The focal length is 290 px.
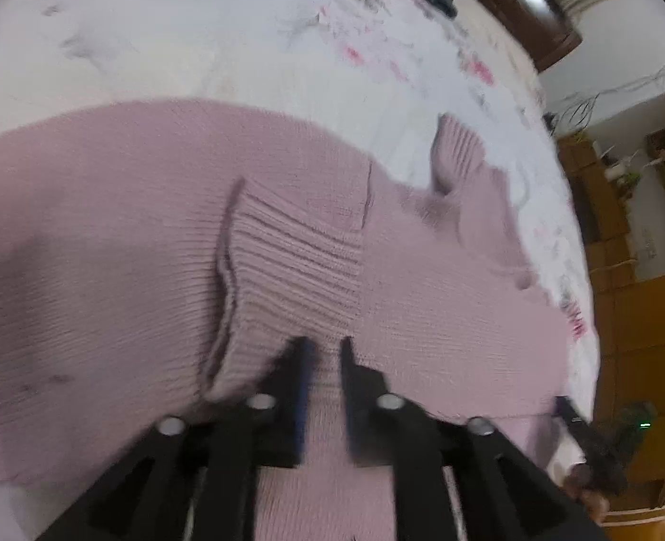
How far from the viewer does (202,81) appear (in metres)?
0.117

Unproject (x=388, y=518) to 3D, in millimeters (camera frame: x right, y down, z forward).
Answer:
(33, 139, 118)

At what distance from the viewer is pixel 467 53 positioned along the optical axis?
476 mm

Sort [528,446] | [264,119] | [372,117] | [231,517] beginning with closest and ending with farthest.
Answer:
[231,517] < [264,119] < [372,117] < [528,446]

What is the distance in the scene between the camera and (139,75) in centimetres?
9.5

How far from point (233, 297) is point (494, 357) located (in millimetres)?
224

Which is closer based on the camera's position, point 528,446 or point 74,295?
point 74,295

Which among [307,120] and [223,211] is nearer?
[223,211]

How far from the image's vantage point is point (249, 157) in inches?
4.89

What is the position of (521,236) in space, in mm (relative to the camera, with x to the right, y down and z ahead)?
(257, -47, 335)

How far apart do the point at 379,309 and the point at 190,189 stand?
0.110 m

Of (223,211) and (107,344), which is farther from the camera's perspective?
(223,211)

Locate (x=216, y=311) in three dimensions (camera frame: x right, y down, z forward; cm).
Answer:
(-4.3, 1.5, 10.2)

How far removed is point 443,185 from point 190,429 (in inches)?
9.99

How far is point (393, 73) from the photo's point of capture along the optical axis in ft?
0.818

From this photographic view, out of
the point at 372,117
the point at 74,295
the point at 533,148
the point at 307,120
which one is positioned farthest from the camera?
the point at 533,148

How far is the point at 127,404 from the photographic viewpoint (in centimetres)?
7.2

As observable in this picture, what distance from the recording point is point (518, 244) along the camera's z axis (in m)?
0.322

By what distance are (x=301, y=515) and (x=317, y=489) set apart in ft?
0.049

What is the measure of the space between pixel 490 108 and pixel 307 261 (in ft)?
1.752

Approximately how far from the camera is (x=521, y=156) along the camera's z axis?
433mm

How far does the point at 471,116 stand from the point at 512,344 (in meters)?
0.321

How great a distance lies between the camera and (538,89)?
0.964m
